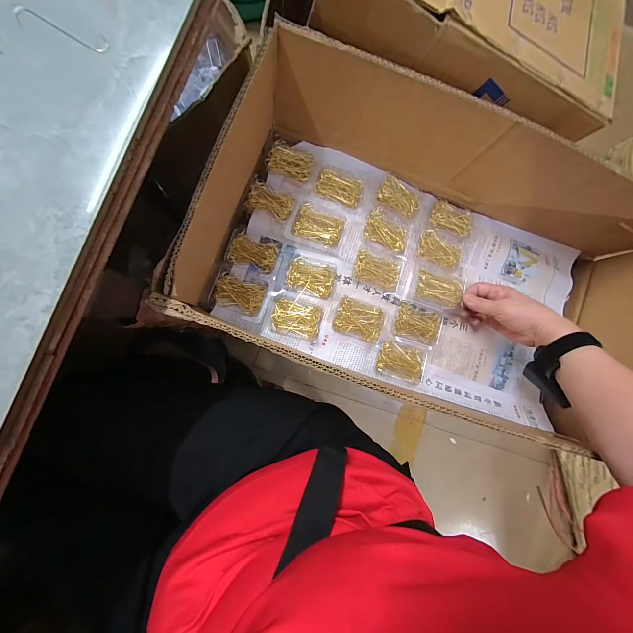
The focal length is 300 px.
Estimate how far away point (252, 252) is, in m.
0.44
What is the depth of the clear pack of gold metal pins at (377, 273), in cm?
45.9
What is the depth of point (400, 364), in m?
0.44
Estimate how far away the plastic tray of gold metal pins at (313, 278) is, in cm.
45.2
